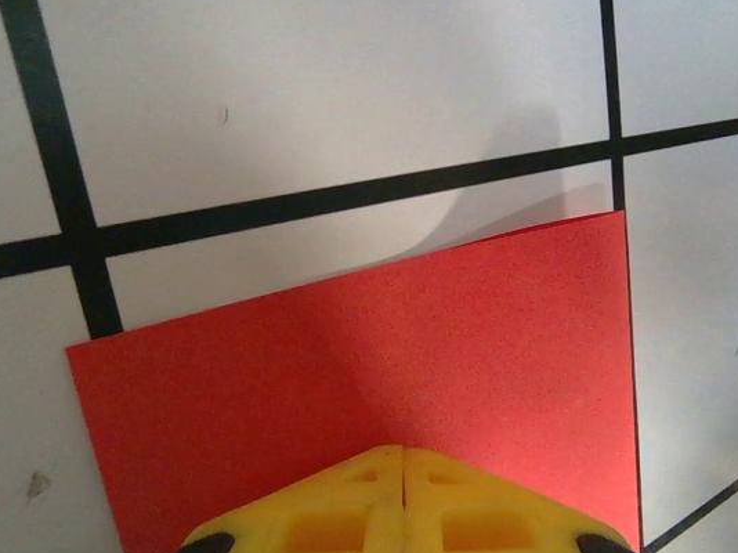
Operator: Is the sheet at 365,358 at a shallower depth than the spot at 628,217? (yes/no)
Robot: Yes.
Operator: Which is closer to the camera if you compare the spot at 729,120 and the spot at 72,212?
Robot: The spot at 72,212.
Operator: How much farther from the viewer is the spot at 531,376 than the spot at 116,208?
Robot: Around 3.2 centimeters.
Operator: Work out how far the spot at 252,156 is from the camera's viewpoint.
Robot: Around 7.7 centimeters.
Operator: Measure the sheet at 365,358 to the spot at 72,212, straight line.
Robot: Around 4.6 centimeters.
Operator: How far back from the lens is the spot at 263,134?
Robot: Around 7.8 centimeters.
